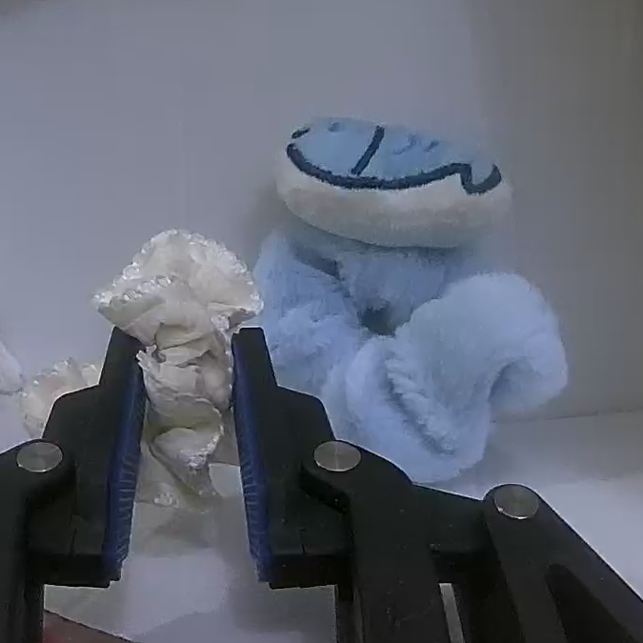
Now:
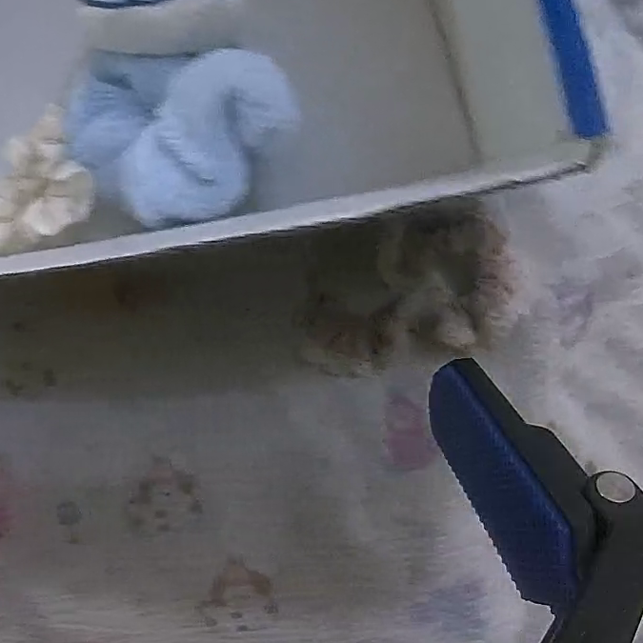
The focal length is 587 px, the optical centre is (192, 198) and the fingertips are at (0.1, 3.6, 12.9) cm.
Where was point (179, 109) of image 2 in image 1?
[428, 357]
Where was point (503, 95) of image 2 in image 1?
out of view
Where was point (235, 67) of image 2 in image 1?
[517, 323]
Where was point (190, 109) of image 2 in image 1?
[446, 366]
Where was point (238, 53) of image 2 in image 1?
[505, 285]
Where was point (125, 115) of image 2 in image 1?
[327, 311]
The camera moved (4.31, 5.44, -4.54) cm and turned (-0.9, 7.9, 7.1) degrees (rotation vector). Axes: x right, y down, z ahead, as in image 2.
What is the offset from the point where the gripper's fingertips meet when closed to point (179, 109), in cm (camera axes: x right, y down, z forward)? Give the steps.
Match in image 1: (428, 357)
Lens distortion: significant, but it mostly cancels in the depth
Corrected for the turn = (428, 357) rotated by (0.9, -7.9, -7.1) degrees = (354, 316)
Parallax in y = 316 - 109 = 207 px
Pixels from centre = 316 - 198 = 118 px
Depth = (focal length * move down - pixels from centre * move ahead) / parallax = (587 * 5.44 - 118 * (-4.54)) / 207 = (3193.28 - (-535.72)) / 207 = 3729 / 207 = 18.0 cm
Right of the camera = (x - centre x) * depth / focal length = (179 - 192) * 18.0 / 587 = -0.4 cm
Down from the camera = (y - centre y) * depth / focal length = (109 - 198) * 18.0 / 587 = -2.7 cm
Offset = (right, down, depth) - fingertips = (-0.4, -2.7, 18.0) - (0.1, 3.6, 12.9) = (-0.5, -6.3, 5.1) cm
Between the fingers? no
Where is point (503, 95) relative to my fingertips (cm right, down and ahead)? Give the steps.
Match in image 1: out of view, so can't triangulate
Estimated depth: about 13.8 cm
Right of the camera: about 8.2 cm
Down from the camera: about -2.7 cm
Offset = (right, down, depth) - fingertips = (8.2, -2.7, 13.8) - (0.1, 3.6, 12.9) = (8.1, -6.3, 0.9) cm
Between the fingers? no
